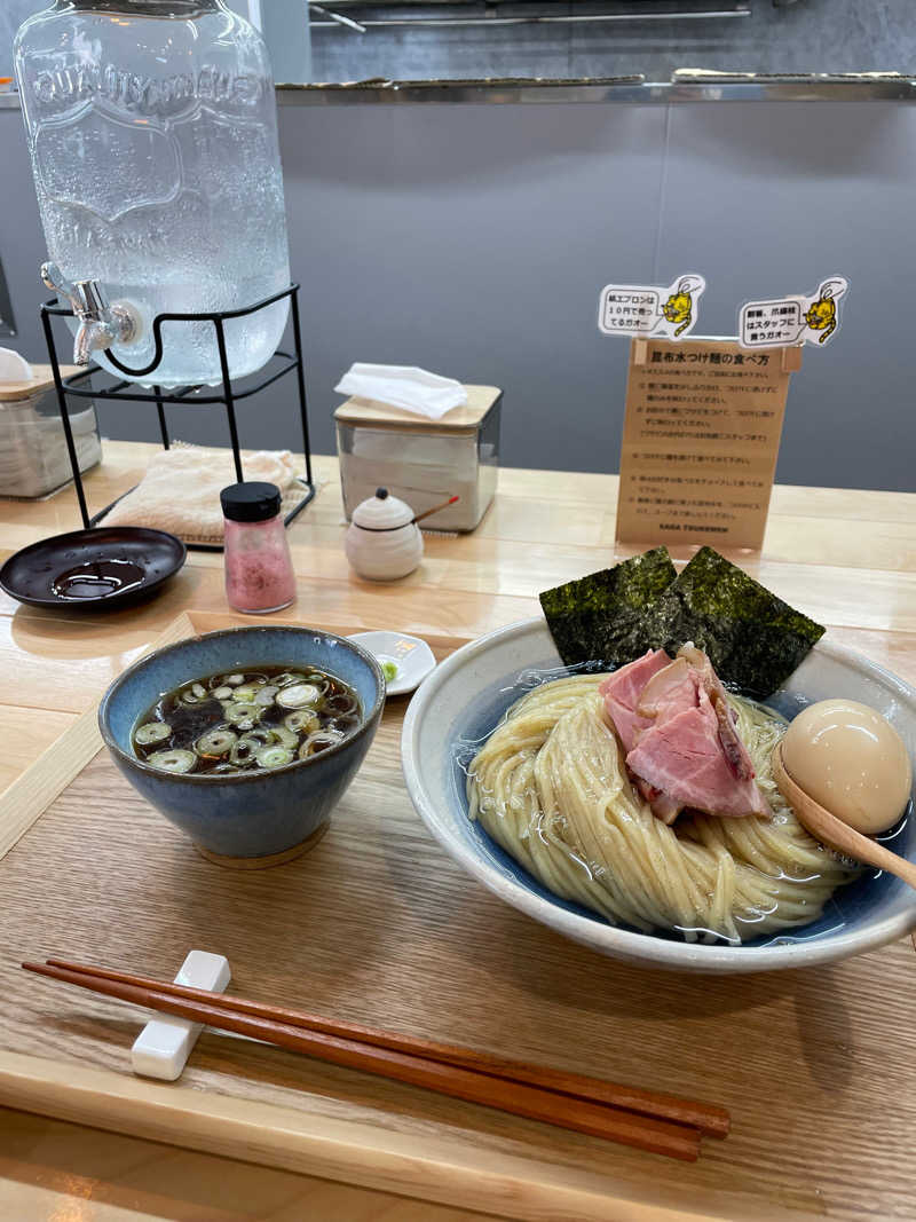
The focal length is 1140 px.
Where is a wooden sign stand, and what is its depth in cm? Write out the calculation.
Location: (700, 440)
Endpoints: (676, 543), (727, 340)
Size in pixels = √((727 - 676)² + (543 - 340)²) = 209 px
Real size ≈ 13.4 cm
Distance = focal length · real size / size in pixels = 1140 · 13.4 / 209 = 73.1 cm
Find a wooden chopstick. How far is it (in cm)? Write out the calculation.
Location: (449, 1053)
Endpoints: (48, 960), (727, 1120)
Size in pixels = √((727 - 48)² + (1120 - 960)²) = 698 px
Real size ≈ 24.1 cm
Distance = focal length · real size / size in pixels = 1140 · 24.1 / 698 = 39.4 cm
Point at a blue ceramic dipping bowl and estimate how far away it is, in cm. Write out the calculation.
Location: (245, 795)
Endpoints: (113, 761), (378, 722)
Size in pixels = √((378 - 113)² + (761 - 722)²) = 268 px
Real size ≈ 10.7 cm
Distance = focal length · real size / size in pixels = 1140 · 10.7 / 268 = 45.5 cm
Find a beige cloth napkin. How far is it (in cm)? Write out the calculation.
Location: (197, 490)
Endpoints: (104, 520), (294, 460)
Size in pixels = √((294 - 104)² + (520 - 460)²) = 199 px
Real size ≈ 14.5 cm
Distance = focal length · real size / size in pixels = 1140 · 14.5 / 199 = 83.1 cm
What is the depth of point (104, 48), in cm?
69.7
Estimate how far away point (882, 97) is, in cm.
114.3
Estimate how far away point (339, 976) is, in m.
0.43
